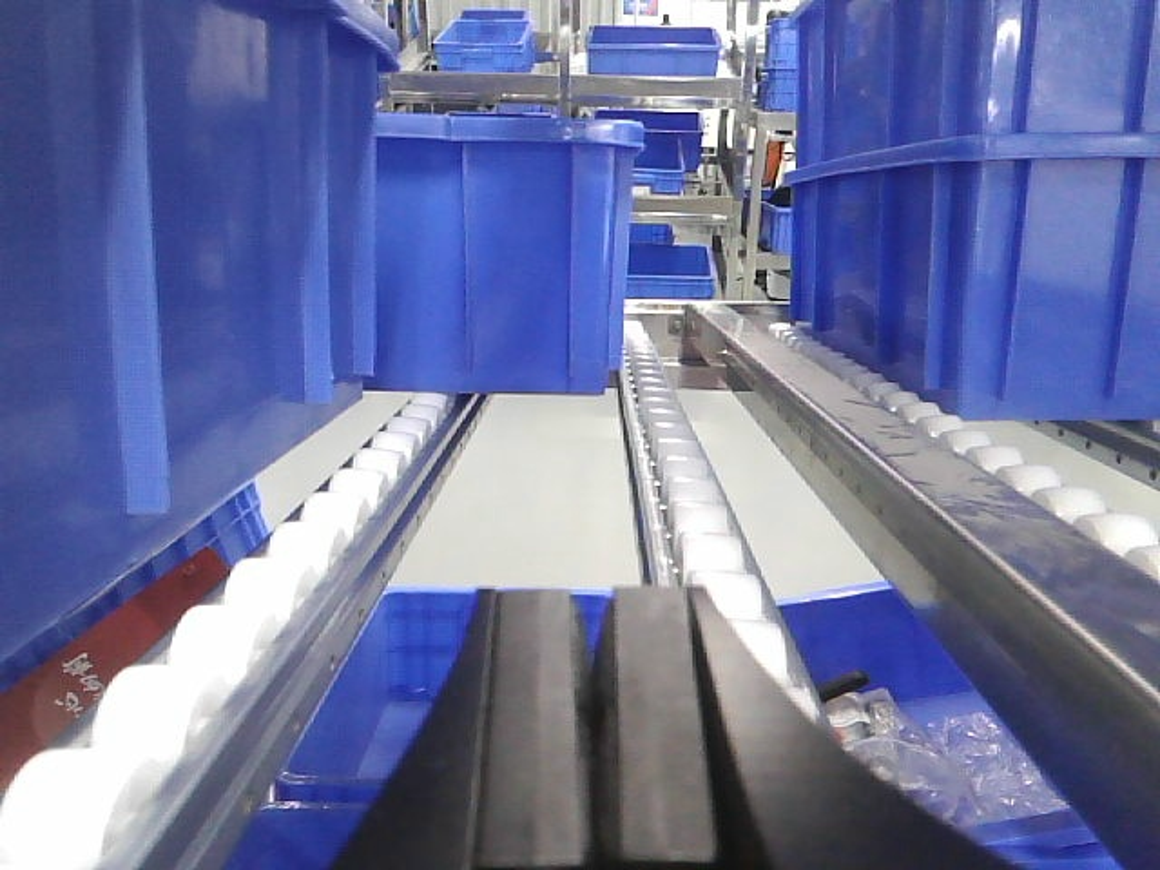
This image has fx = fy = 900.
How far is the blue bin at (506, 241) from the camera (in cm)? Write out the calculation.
Real span: about 16.5 cm
Endpoints: (502, 390), (510, 117)
Apparent span = sqrt((510 - 502)^2 + (390 - 117)^2) = 273 px
Depth = focal length * real span / apparent span = 900 * 16.5 / 273 = 54.4 cm
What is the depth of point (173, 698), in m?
0.234
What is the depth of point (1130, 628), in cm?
23.3
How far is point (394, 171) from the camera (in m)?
0.538
